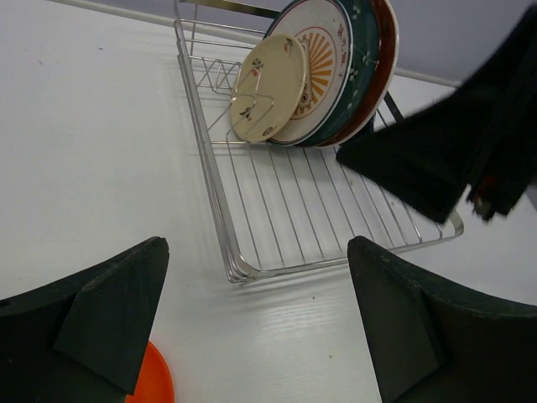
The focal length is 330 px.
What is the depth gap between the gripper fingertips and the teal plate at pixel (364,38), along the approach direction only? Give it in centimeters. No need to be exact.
30 cm.
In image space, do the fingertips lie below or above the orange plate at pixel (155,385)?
Above.
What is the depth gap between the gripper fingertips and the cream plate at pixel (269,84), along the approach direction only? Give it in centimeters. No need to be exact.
33 cm.
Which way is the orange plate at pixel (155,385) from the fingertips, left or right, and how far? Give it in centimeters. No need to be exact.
Left by 10 cm.
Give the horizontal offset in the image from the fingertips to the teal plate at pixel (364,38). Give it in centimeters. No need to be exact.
Right by 11 cm.
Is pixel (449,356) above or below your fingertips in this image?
Below.
